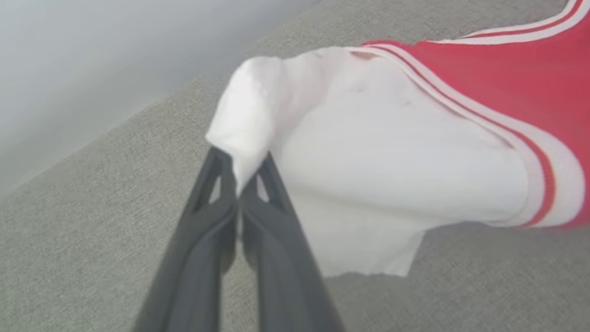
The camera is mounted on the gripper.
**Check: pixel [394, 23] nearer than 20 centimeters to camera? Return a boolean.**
False

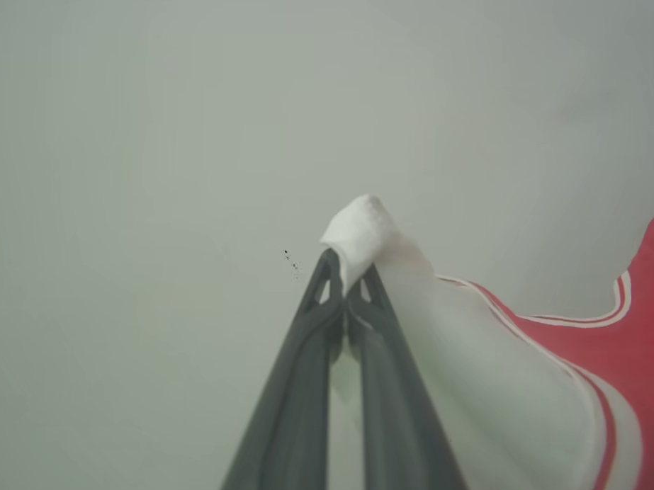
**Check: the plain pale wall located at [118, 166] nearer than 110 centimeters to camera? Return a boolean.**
True

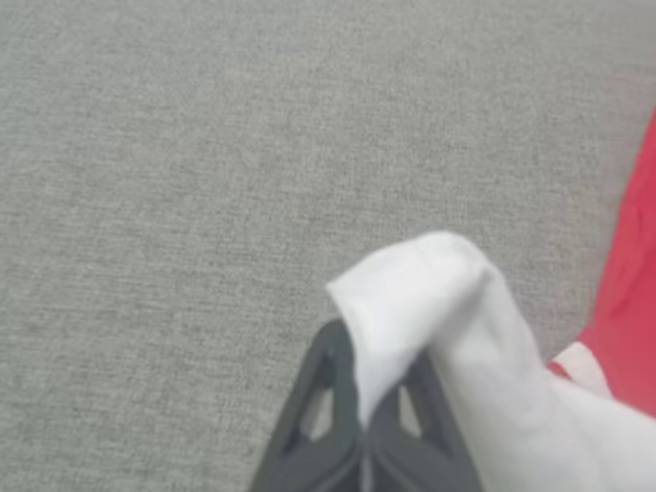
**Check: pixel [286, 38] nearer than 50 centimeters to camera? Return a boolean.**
True

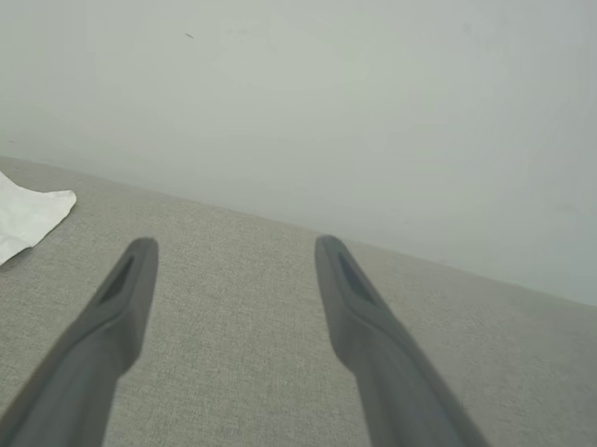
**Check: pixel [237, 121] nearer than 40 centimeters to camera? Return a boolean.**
False

